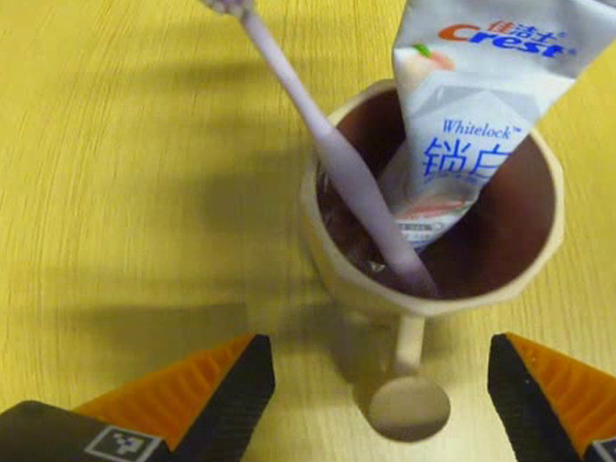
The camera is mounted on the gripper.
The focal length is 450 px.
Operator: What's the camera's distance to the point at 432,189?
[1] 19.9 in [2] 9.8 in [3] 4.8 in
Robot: [3]
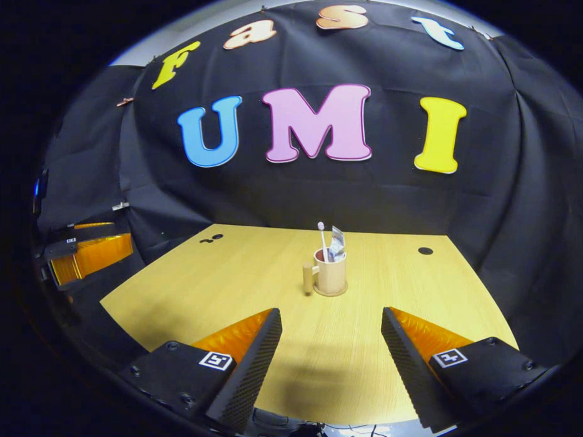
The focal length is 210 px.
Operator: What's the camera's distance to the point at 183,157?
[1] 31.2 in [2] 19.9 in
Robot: [1]
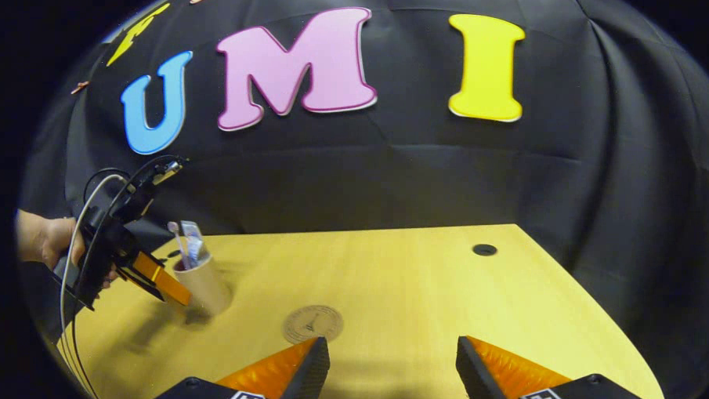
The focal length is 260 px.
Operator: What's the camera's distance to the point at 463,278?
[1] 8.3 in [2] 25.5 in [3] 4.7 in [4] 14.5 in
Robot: [4]
